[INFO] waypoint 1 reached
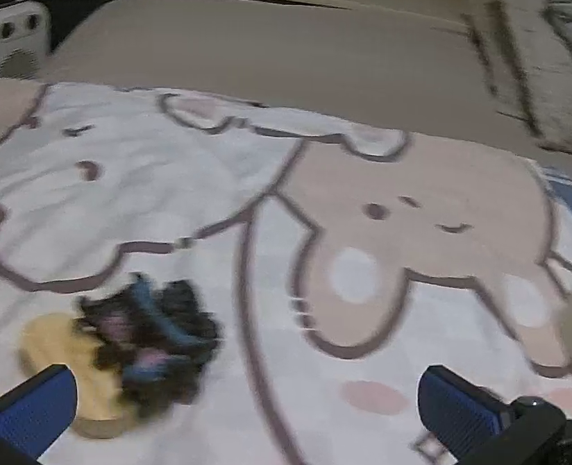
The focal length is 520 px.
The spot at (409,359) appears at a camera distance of 36.7 centimeters.
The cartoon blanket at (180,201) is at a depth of 45.9 centimeters.
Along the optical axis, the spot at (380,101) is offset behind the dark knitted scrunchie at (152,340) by 45.8 centimeters.
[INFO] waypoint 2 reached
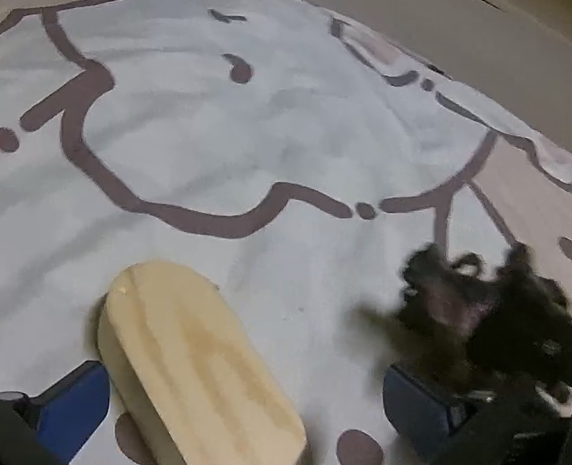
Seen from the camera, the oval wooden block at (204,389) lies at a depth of 15.4 centimeters.
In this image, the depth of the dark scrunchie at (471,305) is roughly 18.0 centimeters.
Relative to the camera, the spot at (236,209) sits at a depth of 24.4 centimeters.
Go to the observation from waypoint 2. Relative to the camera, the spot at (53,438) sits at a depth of 9.8 centimeters.
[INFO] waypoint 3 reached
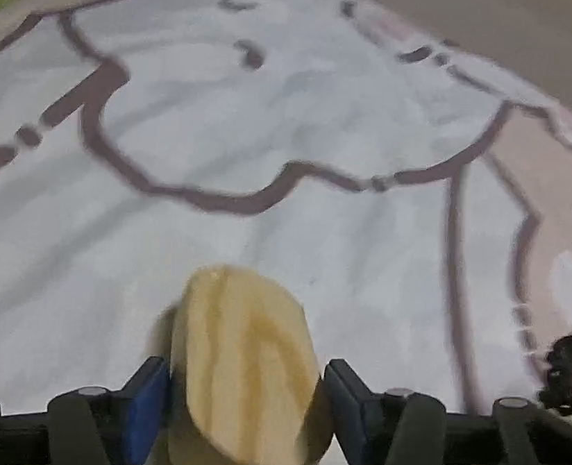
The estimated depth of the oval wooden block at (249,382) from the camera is 13.8 centimeters.
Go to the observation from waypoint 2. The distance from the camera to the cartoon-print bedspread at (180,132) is 26.5 centimeters.
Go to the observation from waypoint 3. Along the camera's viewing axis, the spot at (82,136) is 24.0 centimeters out.
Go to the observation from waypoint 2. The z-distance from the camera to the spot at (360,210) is 28.3 centimeters.
